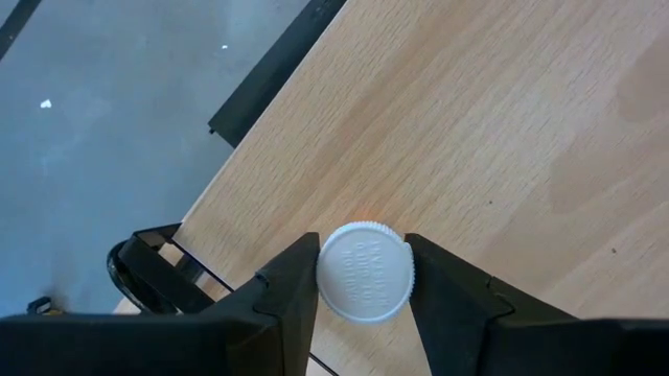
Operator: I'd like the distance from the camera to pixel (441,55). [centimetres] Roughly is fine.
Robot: approximately 15 centimetres
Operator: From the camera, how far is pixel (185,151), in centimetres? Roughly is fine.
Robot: approximately 87 centimetres
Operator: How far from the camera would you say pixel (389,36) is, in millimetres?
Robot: approximately 149 millimetres
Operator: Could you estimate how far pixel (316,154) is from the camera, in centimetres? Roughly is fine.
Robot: approximately 15 centimetres
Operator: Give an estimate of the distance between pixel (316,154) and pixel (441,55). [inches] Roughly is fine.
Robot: approximately 3 inches
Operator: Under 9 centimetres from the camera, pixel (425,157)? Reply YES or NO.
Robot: NO
